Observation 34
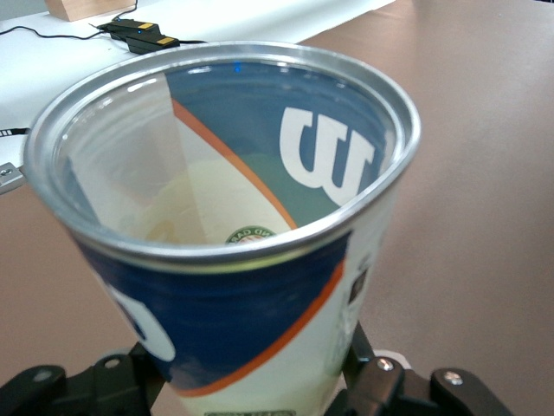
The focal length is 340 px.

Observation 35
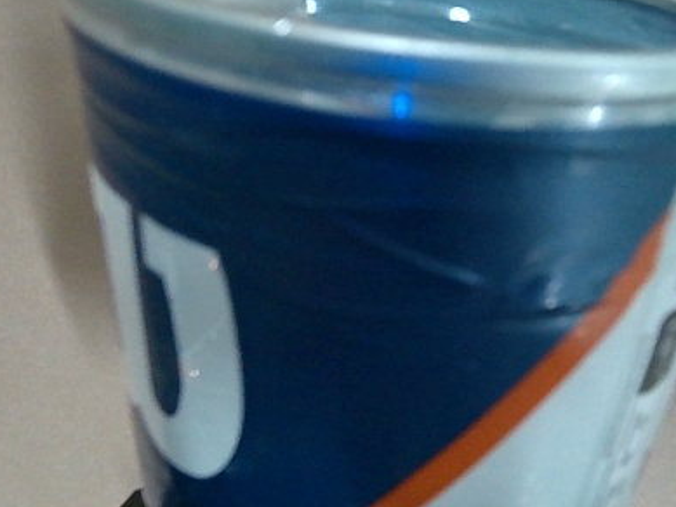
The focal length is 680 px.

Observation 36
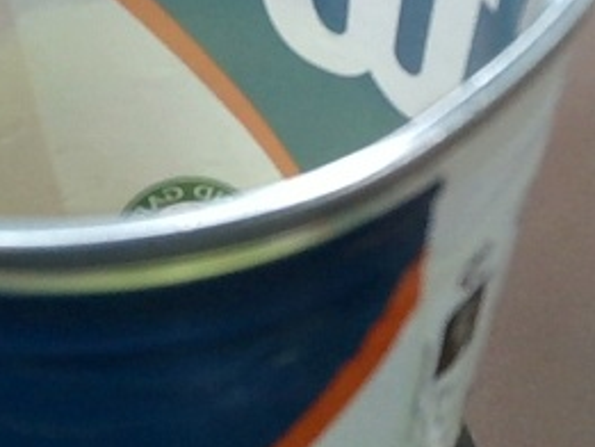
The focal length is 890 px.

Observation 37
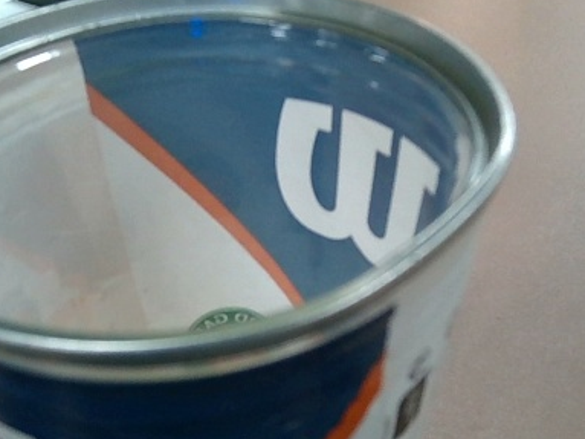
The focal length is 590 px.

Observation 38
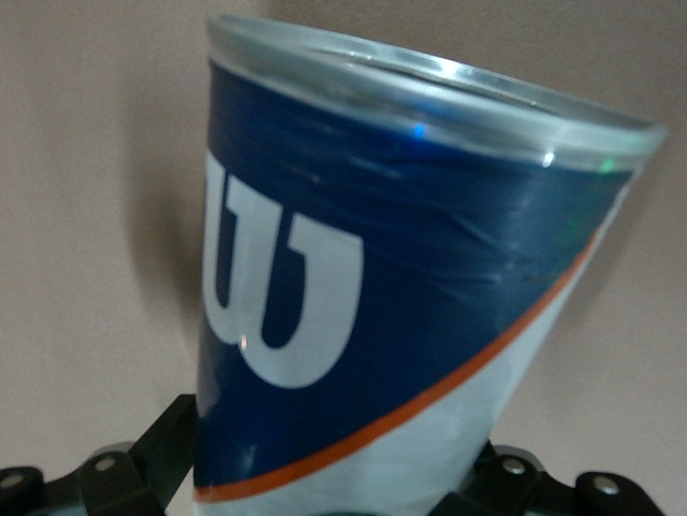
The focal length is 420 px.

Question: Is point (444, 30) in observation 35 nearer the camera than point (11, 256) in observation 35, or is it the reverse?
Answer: point (444, 30) in observation 35

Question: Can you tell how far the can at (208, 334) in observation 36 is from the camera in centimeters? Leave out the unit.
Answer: 7.0

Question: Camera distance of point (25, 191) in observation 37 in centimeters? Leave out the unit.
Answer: 12.5

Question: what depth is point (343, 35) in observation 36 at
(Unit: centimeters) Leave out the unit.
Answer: 13.2

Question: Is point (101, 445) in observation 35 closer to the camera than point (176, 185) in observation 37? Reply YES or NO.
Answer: NO

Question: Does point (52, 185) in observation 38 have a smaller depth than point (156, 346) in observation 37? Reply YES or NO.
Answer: NO

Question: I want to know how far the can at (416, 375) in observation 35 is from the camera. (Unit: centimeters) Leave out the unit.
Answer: 10.3

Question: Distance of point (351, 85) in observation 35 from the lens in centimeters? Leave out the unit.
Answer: 9.5

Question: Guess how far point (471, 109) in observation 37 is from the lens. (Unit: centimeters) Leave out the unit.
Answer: 10.7

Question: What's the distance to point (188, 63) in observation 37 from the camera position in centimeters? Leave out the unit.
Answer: 13.5

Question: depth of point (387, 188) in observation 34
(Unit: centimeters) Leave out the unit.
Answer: 7.8

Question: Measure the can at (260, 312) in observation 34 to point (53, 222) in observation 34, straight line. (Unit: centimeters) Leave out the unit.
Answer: 33.1

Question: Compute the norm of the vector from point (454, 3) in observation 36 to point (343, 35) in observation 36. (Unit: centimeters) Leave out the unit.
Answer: 2.2

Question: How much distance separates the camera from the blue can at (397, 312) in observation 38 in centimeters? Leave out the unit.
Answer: 11.2

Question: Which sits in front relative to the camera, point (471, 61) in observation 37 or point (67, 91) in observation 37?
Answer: point (471, 61) in observation 37

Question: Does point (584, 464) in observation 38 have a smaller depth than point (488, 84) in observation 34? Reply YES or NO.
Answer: YES

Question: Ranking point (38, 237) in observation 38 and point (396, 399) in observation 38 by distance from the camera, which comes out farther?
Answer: point (38, 237) in observation 38

